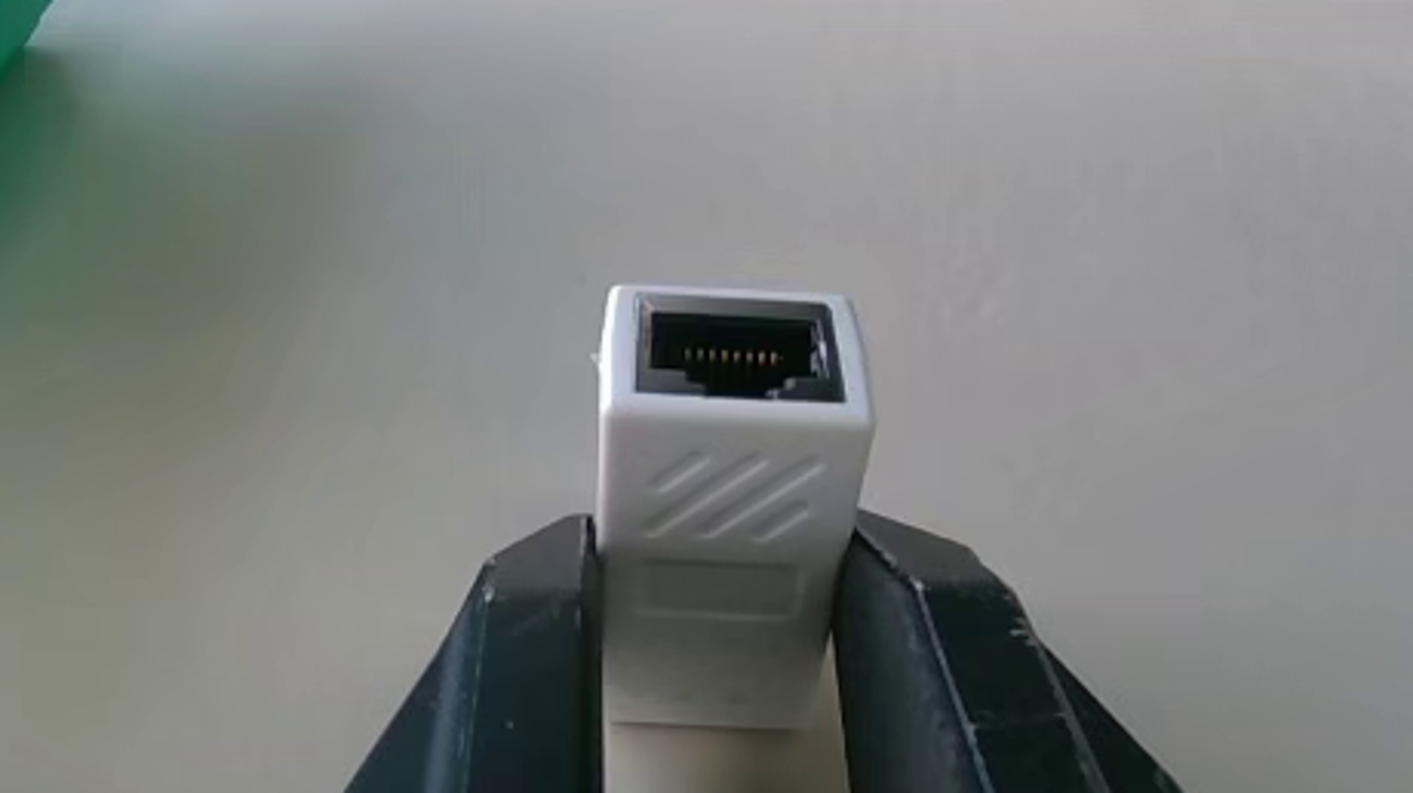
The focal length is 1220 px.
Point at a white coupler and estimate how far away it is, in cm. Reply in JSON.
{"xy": [723, 490], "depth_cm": 8.9}
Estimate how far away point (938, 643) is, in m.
0.072
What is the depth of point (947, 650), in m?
0.072
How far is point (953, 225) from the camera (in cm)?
17.3
